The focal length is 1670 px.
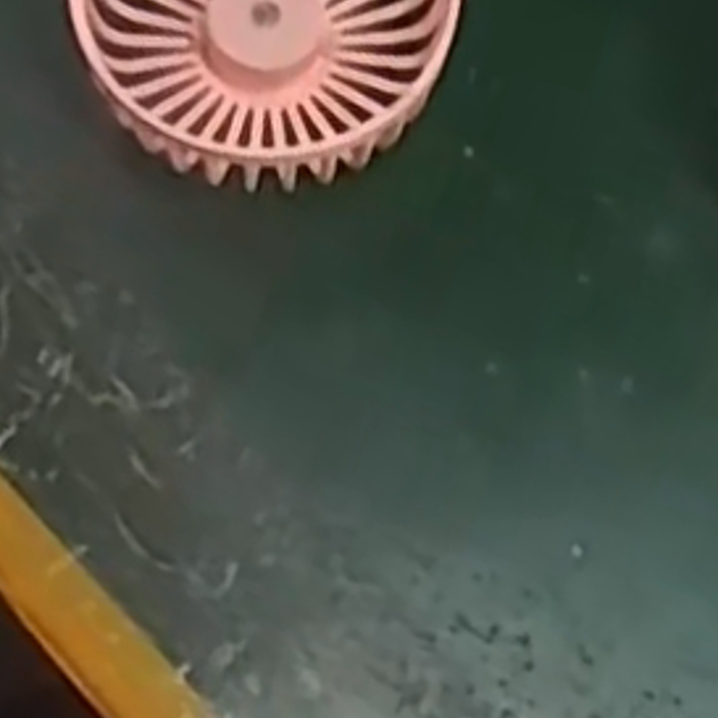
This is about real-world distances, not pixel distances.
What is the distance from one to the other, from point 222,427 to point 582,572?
8.9 cm

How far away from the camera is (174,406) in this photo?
1.267 ft

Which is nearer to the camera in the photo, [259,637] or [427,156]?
[259,637]

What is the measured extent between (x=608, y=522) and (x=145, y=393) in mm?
111

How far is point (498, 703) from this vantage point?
1.207 ft

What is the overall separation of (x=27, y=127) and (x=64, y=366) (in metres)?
0.063

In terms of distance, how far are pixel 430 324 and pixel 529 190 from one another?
42mm

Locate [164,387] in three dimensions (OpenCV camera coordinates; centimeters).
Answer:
(-4.5, 0.7, 38.7)

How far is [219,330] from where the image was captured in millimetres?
392

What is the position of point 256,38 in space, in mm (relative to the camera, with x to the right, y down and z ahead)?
(-25, -77, 401)

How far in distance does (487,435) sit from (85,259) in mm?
104

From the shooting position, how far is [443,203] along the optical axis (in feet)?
1.326

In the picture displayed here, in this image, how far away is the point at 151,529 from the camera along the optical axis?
375 millimetres

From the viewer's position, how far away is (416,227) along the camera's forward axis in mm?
402

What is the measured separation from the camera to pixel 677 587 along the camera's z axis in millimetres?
379

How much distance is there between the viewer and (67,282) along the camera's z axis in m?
0.394

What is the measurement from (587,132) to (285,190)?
0.252 ft

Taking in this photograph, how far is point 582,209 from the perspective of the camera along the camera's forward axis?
40.4 centimetres

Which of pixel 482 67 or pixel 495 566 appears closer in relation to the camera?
pixel 495 566

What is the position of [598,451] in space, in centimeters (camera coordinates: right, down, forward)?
(5.5, 2.1, 38.7)
